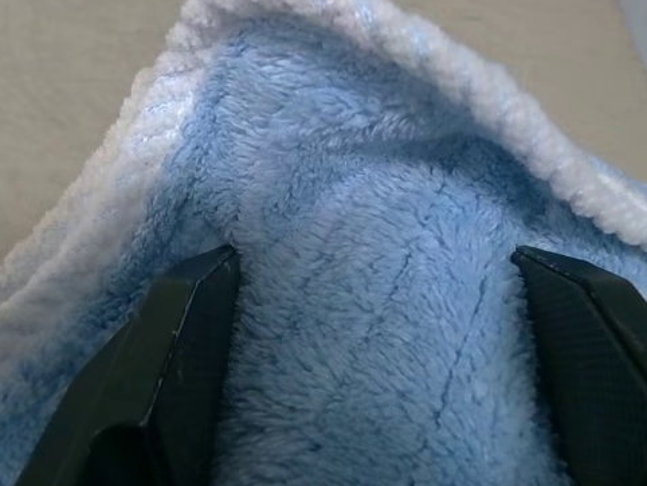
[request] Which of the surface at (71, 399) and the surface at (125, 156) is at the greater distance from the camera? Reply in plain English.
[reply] It would be the surface at (125, 156).
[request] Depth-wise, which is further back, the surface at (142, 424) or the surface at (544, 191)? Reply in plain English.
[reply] The surface at (544, 191) is farther.
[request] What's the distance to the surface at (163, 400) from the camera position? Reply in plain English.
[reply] Around 0.063 metres.
